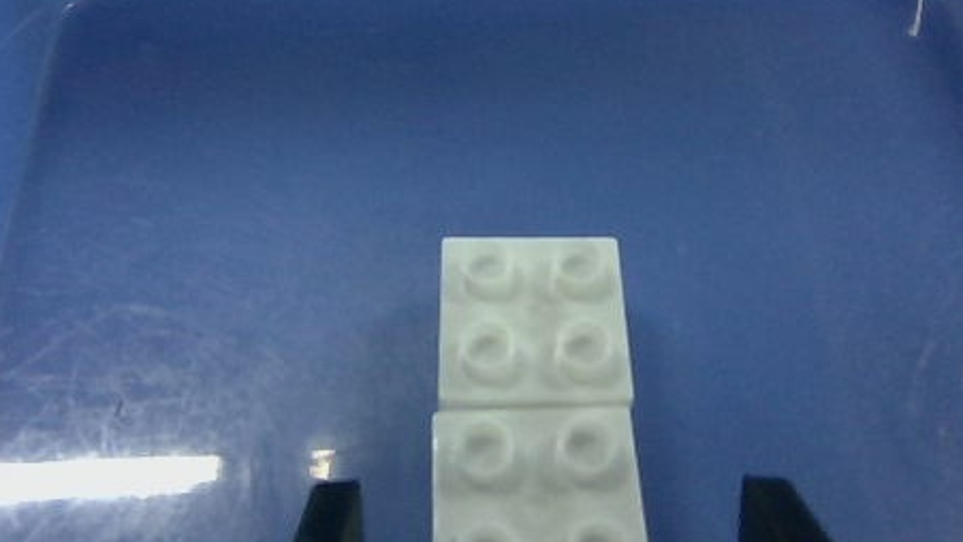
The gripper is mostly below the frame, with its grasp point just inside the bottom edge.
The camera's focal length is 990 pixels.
How far should you strafe to line up with the block near (541, 534)? Roughly is fine.
2 mm left
For alignment with the blue tray near (188, 82), is a left correction of the hand required? Reply YES or NO.
YES
In the direction the gripper is pointing, how far off is the blue tray near (188, 82)? Roughly is fine.
79 mm
